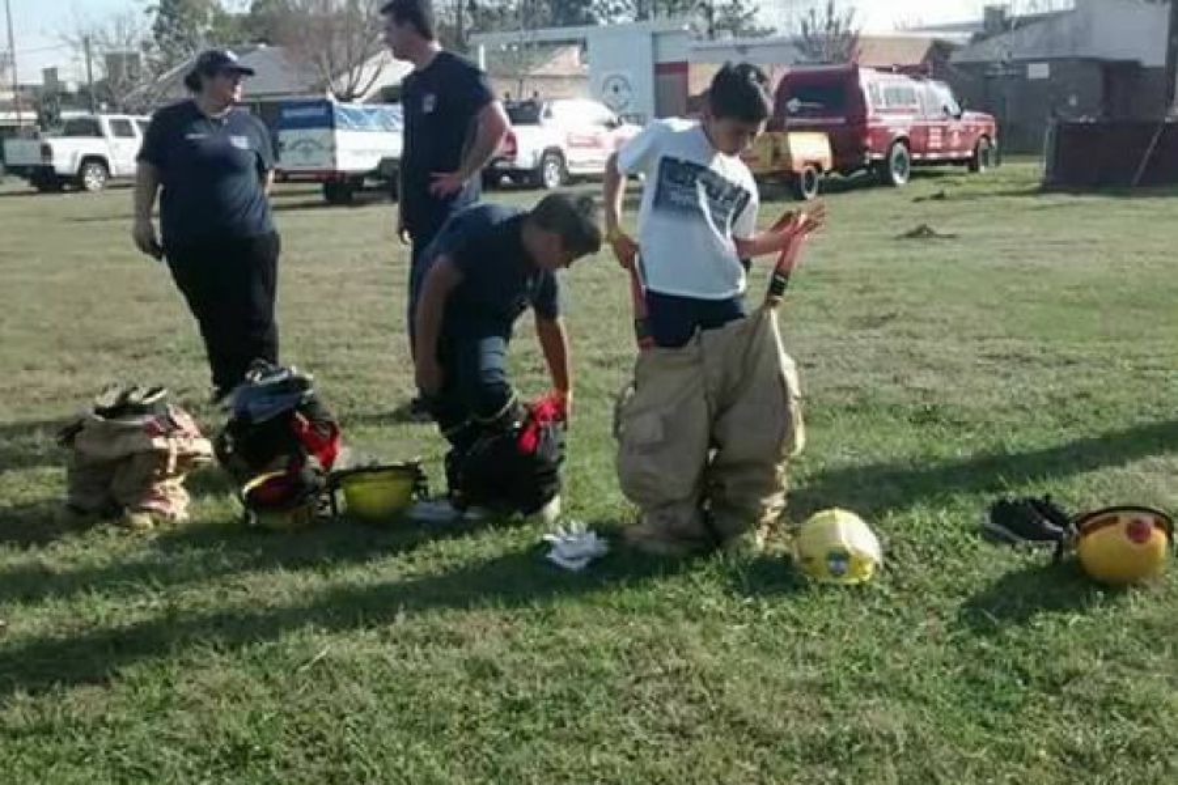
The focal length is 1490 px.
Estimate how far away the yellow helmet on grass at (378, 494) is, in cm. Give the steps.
Edge pixels: (329, 493), (428, 484)
True size ≈ 34.0 cm
Size in the image = √((428 − 329)² + (493 − 484)²) = 99 px
Distance from the camera = focal length × true size ÷ size in the image = 1490 × 34.0 ÷ 99 = 511.7 cm
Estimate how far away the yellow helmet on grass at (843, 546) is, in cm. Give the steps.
Edge pixels: (792, 546), (882, 546)
True size ≈ 26.6 cm
Size in the image = 882 − 792 = 90 px
Distance from the camera = focal length × true size ÷ size in the image = 1490 × 26.6 ÷ 90 = 440.4 cm
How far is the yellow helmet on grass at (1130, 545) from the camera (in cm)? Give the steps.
Edge pixels: (1073, 545), (1173, 545)
True size ≈ 28.8 cm
Size in the image = 1173 − 1073 = 100 px
Distance from the camera = focal length × true size ÷ size in the image = 1490 × 28.8 ÷ 100 = 429.1 cm
